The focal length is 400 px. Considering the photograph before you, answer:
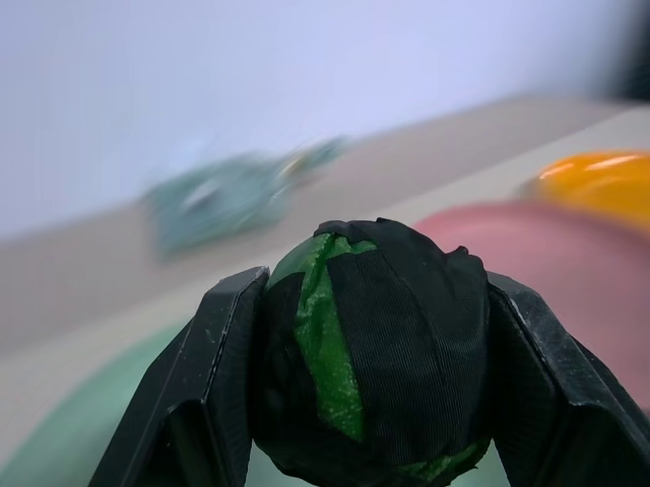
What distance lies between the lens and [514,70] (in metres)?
0.78

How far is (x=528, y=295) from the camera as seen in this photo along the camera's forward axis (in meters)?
0.07

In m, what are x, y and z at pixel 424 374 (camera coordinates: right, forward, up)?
(0.015, 0.063, -0.020)

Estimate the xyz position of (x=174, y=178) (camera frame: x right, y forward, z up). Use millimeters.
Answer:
(-172, 454, 77)

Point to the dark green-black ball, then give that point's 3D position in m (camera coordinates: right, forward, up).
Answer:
[371,350], at (0.007, 0.063, -0.017)

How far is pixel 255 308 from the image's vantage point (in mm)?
80

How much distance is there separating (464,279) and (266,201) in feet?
1.15

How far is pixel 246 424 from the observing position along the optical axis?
0.07 metres

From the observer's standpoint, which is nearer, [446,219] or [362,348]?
[362,348]

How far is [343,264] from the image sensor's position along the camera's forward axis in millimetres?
75

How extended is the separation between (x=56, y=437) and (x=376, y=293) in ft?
0.63

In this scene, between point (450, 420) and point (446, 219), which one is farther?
point (446, 219)

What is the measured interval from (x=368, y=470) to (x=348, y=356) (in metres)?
0.02

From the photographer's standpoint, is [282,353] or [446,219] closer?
[282,353]

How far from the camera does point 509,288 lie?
7.6 cm

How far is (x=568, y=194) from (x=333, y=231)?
0.38 meters

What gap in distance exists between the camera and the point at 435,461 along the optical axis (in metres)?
0.07

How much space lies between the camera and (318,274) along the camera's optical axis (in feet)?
0.25
